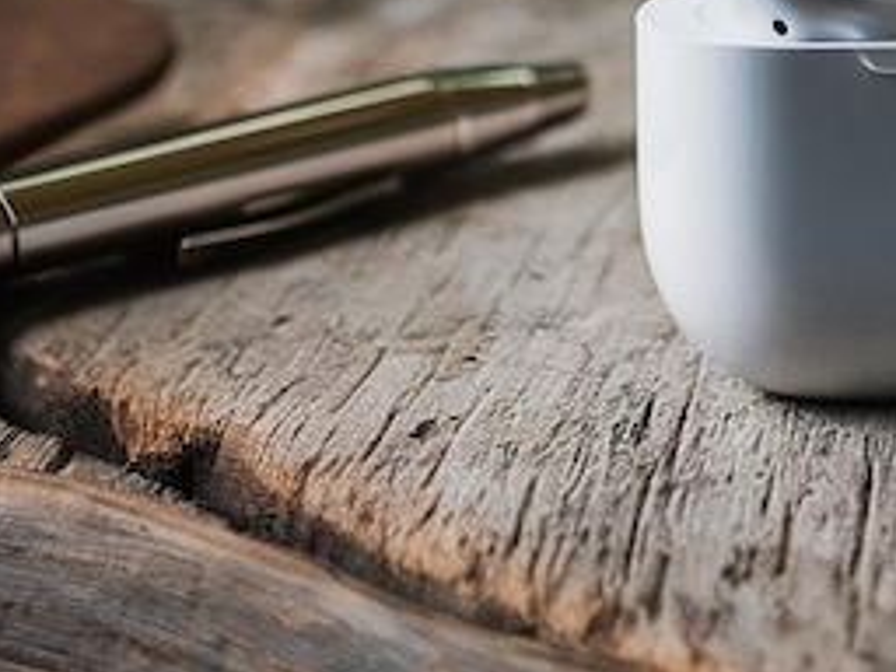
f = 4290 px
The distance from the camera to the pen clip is 0.360 m.
